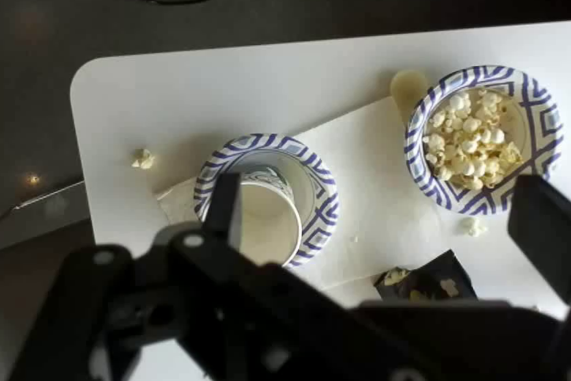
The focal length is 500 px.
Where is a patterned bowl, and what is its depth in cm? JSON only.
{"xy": [537, 132], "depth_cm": 49.7}
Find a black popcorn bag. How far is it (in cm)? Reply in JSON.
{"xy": [436, 282], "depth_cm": 50.1}
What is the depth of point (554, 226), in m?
0.136
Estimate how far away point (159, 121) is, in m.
0.539
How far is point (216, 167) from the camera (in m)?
0.508
